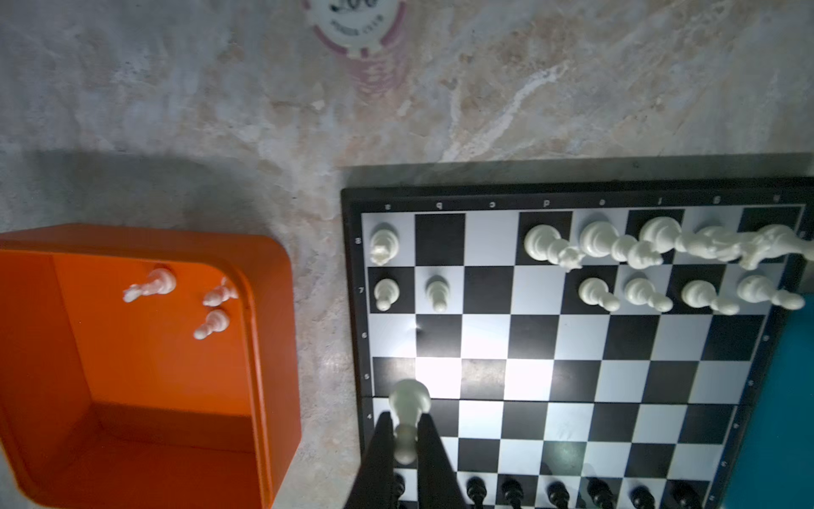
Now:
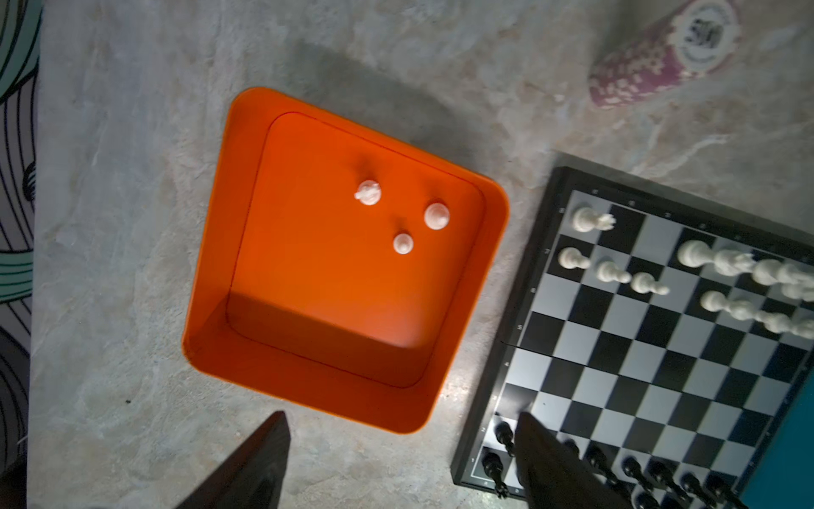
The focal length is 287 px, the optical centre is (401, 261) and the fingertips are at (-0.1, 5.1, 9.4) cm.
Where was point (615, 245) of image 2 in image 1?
[440, 260]
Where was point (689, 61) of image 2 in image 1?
[347, 37]
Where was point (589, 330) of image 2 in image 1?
[447, 361]
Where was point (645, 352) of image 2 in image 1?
[528, 369]
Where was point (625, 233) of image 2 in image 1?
[446, 242]
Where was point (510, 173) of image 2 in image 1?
[301, 210]
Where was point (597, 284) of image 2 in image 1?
[435, 309]
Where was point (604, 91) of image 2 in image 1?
[360, 77]
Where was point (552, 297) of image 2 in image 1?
[389, 336]
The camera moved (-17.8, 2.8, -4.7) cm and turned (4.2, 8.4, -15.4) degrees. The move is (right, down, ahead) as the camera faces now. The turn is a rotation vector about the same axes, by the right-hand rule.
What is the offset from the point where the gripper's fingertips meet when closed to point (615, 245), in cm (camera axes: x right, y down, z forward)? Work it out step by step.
Same point in image 1: (440, 260)
Lens distortion: small
Without the rotation = (440, 260) rotated by (-4.2, -8.4, 15.4) degrees = (394, 286)
Disparity in x = 394 − 615 = -221 px
Pixels from centre = 394 − 401 = -7 px
Depth = (focal length × move right − pixels from centre × move ahead) / disparity = (287 × (-17.8) − (-7) × (-4.7)) / (-221) = (-5108.6 − 32.9) / (-221) = -5141.5 / (-221) = 23.3 cm
Right of the camera ≈ 17.5 cm
Down from the camera ≈ -1.2 cm
Offset = (right, down, depth) − fingertips = (17.5, -1.2, 23.3) − (-0.1, 5.1, 9.4) = (17.6, -6.3, 13.9) cm
Between the fingers? no
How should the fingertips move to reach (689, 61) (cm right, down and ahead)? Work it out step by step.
Same point in image 1: (347, 37)
Lens distortion: small
Without the rotation = (347, 37) rotated by (-4.2, -8.4, 15.4) degrees = (365, 53)
Disparity in x = 365 − 689 = -324 px
Pixels from centre = 365 − 401 = -36 px
Depth = (focal length × move right − pixels from centre × move ahead) / disparity = (287 × (-17.8) − (-36) × (-4.7)) / (-324) = (-5108.6 − 169.2) / (-324) = -5277.8 / (-324) = 16.3 cm
Right of the camera ≈ 16.4 cm
Down from the camera ≈ -10.7 cm
Offset = (right, down, depth) − fingertips = (16.4, -10.7, 16.3) − (-0.1, 5.1, 9.4) = (16.5, -15.8, 6.9) cm
Between the fingers? no
